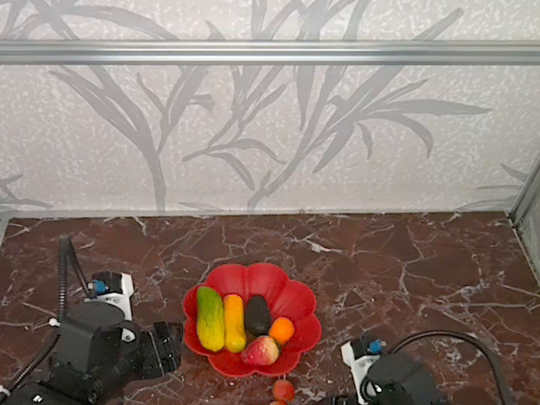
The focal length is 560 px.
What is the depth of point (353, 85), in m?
1.044
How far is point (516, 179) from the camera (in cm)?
121.7
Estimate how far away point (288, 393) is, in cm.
92.2
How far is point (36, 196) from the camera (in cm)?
123.9
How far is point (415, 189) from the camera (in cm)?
124.4
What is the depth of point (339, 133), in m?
1.128
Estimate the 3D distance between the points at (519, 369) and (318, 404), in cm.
43.9
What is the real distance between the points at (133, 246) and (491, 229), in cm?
77.9
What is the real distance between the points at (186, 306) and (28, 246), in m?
0.400
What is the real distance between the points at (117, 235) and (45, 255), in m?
0.154
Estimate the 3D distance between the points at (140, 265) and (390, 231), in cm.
54.3
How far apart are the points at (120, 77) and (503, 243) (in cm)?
86.0
